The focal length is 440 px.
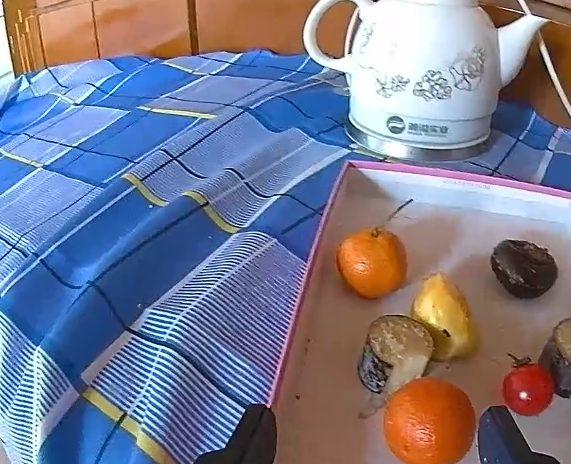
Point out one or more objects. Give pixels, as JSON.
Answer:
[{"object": "blue plaid cloth", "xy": [117, 244]}]

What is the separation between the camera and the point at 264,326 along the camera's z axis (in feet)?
0.77

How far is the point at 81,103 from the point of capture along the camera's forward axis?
0.64 meters

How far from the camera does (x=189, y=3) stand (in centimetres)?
74.3

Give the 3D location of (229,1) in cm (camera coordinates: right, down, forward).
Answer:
(-11.5, -40.6, 69.1)

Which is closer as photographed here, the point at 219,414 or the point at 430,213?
the point at 219,414

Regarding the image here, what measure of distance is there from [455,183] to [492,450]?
0.26 meters

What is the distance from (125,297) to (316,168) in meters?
0.20

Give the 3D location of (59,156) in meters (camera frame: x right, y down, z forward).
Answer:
(-0.282, -0.101, 0.485)

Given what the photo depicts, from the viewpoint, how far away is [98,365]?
0.23 metres

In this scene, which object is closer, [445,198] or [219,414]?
[219,414]

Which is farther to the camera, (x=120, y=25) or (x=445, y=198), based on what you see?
(x=120, y=25)

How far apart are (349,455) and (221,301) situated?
11.0 cm

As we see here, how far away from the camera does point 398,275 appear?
23.8 cm

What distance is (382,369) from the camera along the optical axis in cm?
18.8

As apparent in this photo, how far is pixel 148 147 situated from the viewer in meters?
0.46

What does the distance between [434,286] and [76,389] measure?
0.20 m

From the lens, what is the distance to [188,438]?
18.3 centimetres
